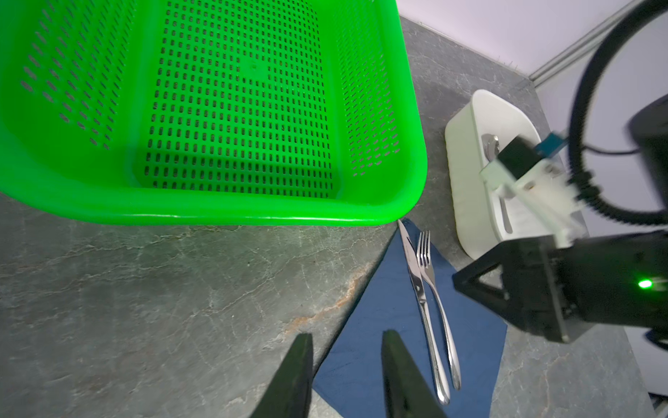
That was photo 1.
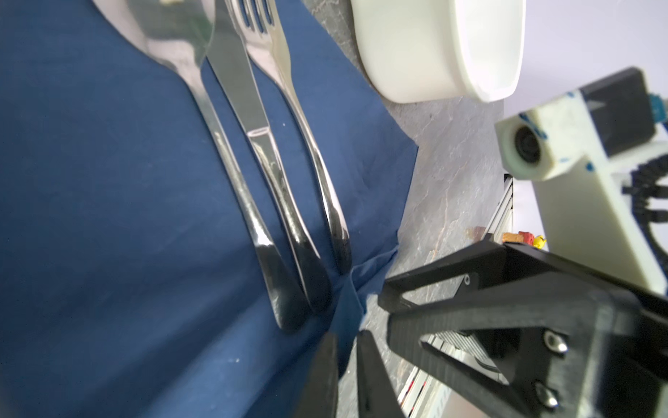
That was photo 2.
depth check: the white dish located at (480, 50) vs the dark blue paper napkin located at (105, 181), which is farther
the white dish
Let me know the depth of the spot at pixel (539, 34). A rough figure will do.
41 cm
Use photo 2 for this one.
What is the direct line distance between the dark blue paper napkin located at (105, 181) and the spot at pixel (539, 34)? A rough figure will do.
60 cm
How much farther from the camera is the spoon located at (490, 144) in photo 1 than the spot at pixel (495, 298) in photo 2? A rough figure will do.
32 cm
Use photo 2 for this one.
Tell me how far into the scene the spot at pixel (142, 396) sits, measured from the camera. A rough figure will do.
9 cm
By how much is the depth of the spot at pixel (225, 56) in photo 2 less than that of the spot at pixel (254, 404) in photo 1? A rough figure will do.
10 cm
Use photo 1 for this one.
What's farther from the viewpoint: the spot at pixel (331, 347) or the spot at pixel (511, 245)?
the spot at pixel (331, 347)
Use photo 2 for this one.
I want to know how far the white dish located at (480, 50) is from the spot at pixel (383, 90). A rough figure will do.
13 cm
